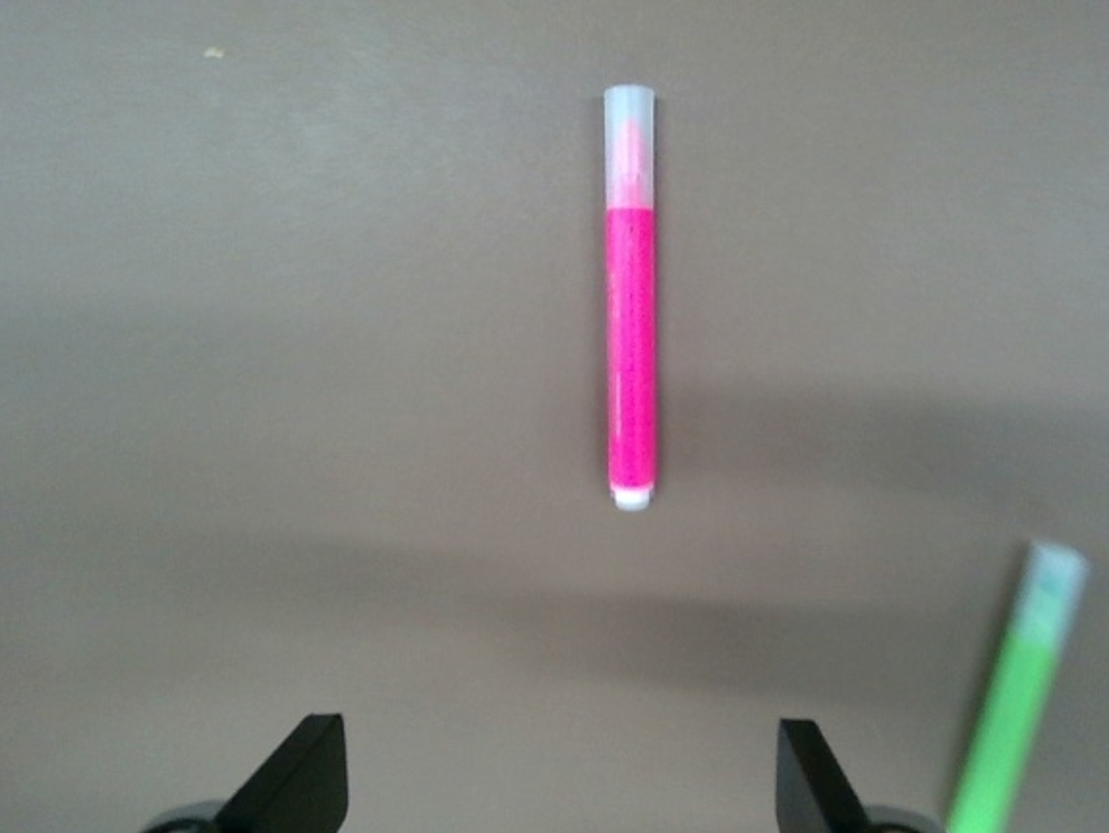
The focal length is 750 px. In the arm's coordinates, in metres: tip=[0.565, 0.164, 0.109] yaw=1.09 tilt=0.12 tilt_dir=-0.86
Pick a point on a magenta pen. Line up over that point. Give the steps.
Magenta pen: at (628, 105)
Where the gripper would land: (600, 557)
Offset right in the image ≈ 0.011 m
Offset up in the image ≈ 0.151 m
Image right, in the arm's axes = (cos(yaw), sin(yaw)) = (cos(1.09), sin(1.09)) = (0.462, 0.887)
Image up, in the arm's axes = (-sin(yaw), cos(yaw)) = (-0.887, 0.462)
Move = offset right · image right + offset up · image up = 0.011 · (0.462, 0.887) + 0.151 · (-0.887, 0.462) = (-0.129, 0.080) m
Target = tip + move = (0.565, 0.164) + (-0.129, 0.080) = (0.436, 0.244) m
Length of the move = √((-0.129)² + 0.080²) = 0.152 m
Lined up before the move (within 0.02 m)? 0.152 ≥ 0.02, so no
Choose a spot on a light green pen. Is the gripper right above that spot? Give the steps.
Light green pen: at (1053, 574)
Where the gripper would land: (600, 557)
Offset right in the image ≈ 0.162 m
Offset up in the image ≈ -0.003 m
Image right, in the arm's axes = (cos(yaw), sin(yaw)) = (cos(1.09), sin(1.09)) = (0.462, 0.887)
Image up, in the arm's axes = (-sin(yaw), cos(yaw)) = (-0.887, 0.462)
Move = offset right · image right + offset up · image up = 0.162 · (0.462, 0.887) + (-0.003) · (-0.887, 0.462) = (0.078, 0.142) m
Target = tip + move = (0.565, 0.164) + (0.078, 0.142) = (0.643, 0.306) m
Length of the move = √(0.078² + 0.142²) = 0.162 m
Lined up (within 0.02 m)? 0.162 ≥ 0.02, so no
